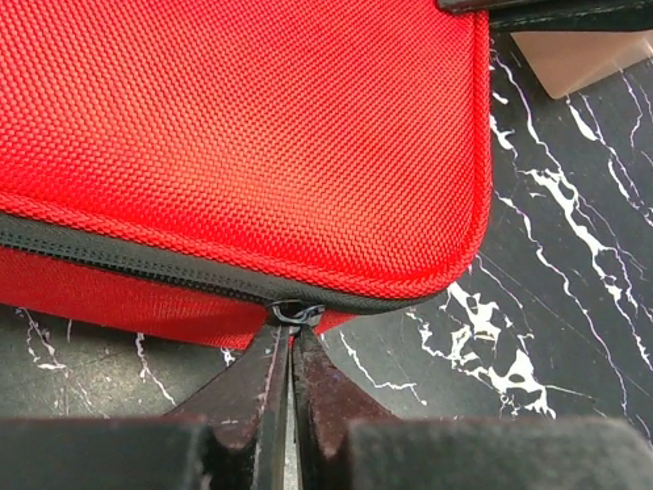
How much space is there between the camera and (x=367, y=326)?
239mm

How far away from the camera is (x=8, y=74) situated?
4.46 inches

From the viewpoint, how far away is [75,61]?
0.395ft

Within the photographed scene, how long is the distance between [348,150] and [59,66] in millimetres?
74

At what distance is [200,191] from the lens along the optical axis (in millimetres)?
121

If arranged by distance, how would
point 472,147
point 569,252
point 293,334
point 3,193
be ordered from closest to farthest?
point 3,193
point 293,334
point 472,147
point 569,252

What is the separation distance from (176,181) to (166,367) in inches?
4.21

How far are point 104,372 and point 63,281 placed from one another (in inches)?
2.73

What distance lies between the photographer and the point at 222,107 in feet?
0.43

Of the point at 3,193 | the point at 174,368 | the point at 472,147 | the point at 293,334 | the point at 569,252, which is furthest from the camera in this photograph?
the point at 569,252

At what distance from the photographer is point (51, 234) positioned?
0.11 m

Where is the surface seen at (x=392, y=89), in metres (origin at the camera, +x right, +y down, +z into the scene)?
(0.020, -0.046, 0.159)

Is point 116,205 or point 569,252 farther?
point 569,252

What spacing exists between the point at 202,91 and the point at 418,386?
0.553 feet

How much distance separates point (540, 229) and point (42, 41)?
0.26 metres

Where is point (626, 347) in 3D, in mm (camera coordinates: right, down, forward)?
(169, 58, 297)

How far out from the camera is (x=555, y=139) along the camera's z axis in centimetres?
32.8

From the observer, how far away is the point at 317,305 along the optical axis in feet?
0.42

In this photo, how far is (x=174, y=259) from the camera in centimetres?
11.5

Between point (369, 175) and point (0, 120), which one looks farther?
point (369, 175)

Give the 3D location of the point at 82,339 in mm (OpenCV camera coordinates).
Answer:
(-94, 36, 192)

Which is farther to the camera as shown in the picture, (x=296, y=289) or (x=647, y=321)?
(x=647, y=321)
